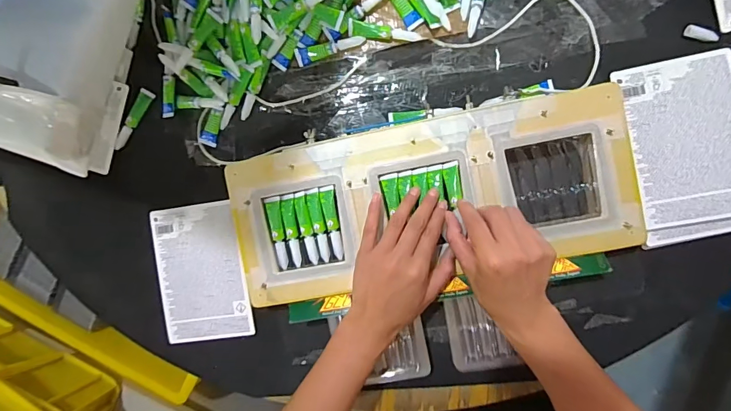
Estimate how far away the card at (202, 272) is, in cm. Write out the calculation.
Endpoints: (191, 204), (213, 340)
True size: about 17.3 cm
Size in the image = sqrt((213 - 191)^2 + (340 - 204)^2) = 138 px
Focal length: about 400 px
Distance from the camera = focal length * true size / size in the image = 400 * 17.3 / 138 = 50.1 cm
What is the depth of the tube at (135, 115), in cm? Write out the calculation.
Endpoints: (148, 90), (119, 150)
True size: about 8.3 cm
Size in the image = sqrt((148 - 119)^2 + (150 - 90)^2) = 67 px
Distance from the camera = focal length * true size / size in the image = 400 * 8.3 / 67 = 49.6 cm
